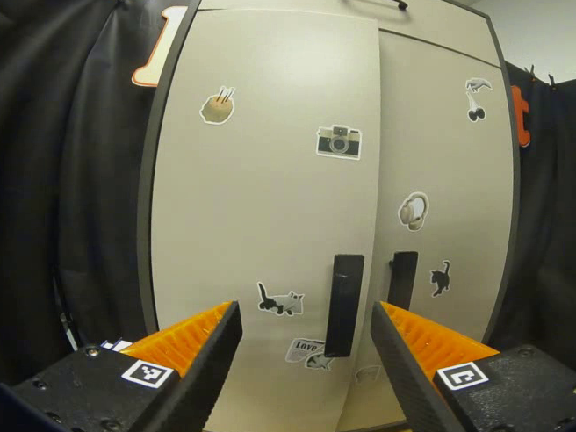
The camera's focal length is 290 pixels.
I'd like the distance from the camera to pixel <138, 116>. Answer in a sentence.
The camera is 57.9 centimeters from pixel <138, 116>.
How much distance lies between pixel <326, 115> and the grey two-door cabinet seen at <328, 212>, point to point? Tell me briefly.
Estimated: 11.3 centimeters.
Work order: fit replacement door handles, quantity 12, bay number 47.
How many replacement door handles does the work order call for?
The work order calls for 12 replacement door handles.
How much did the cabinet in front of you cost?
I can't tell the cabinet's price from the photo.
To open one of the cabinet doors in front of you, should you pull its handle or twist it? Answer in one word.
Pull
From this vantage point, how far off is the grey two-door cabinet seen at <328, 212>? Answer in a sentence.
I'd say 27.5 centimeters.
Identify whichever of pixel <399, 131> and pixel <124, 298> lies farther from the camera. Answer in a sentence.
That's pixel <124, 298>.
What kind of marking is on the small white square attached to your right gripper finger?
It has a black, blocky square pattern like a printed visual tag.
